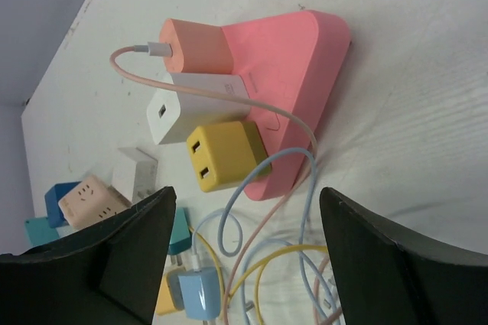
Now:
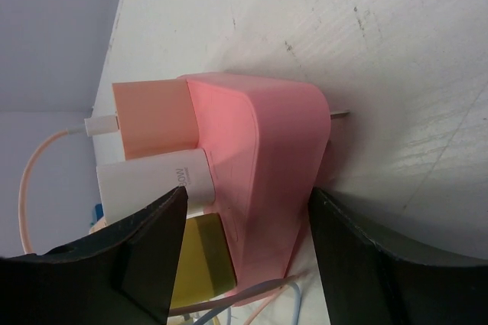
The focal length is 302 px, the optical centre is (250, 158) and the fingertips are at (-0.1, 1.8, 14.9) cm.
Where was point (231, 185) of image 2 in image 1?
[276, 87]
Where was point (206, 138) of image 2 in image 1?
[244, 64]
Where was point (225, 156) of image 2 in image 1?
[271, 66]
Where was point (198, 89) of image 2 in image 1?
[239, 27]
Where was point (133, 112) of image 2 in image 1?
[189, 40]
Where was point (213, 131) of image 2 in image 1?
[256, 54]
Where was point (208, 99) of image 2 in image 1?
[254, 29]
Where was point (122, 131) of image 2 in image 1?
[182, 52]
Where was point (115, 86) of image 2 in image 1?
[173, 20]
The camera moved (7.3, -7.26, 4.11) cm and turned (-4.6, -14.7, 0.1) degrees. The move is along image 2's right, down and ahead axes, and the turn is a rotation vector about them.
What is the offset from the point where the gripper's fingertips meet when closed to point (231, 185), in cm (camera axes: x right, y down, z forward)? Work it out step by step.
In image 1: (276, 87)
Lens distortion: small
Corrected for the turn = (276, 87) rotated by (4.6, 14.7, -0.1) degrees = (359, 56)
Disparity in y = 56 - 185 = -129 px
Pixels from centre = 56 - 158 = -102 px
Depth = (focal length * move down - pixels from centre * move ahead) / disparity = (302 * (-7.26) - (-102) * 4.11) / (-129) = (-2192.52 - (-419.22)) / (-129) = -1773.3 / (-129) = 13.7 cm
Right of the camera = (x - centre x) * depth / focal length = (231 - 250) * 13.7 / 302 = -0.9 cm
Down from the camera = (y - centre y) * depth / focal length = (185 - 158) * 13.7 / 302 = 1.2 cm
Offset = (right, down, depth) - fingertips = (-0.9, 1.2, 13.7) - (-0.1, 1.8, 14.9) = (-0.8, -0.6, -1.2) cm
Between the fingers? maybe
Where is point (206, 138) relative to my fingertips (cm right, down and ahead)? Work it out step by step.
In image 1: (244, 64)
Lens distortion: small
Corrected for the turn = (244, 64) rotated by (4.6, 14.7, -0.1) degrees = (324, 33)
Disparity in x = 324 - 206 = 118 px
Pixels from centre = 324 - 250 = 74 px
Depth = (focal length * move right - pixels from centre * move ahead) / disparity = (302 * 7.3 - 74 * 4.11) / 118 = (2204.6 - 304.14) / 118 = 1900.46 / 118 = 16.1 cm
Right of the camera = (x - centre x) * depth / focal length = (206 - 250) * 16.1 / 302 = -2.3 cm
Down from the camera = (y - centre y) * depth / focal length = (138 - 158) * 16.1 / 302 = -1.1 cm
Offset = (right, down, depth) - fingertips = (-2.3, -1.1, 16.1) - (-0.1, 1.8, 14.9) = (-2.2, -2.9, 1.2) cm
Between the fingers? no
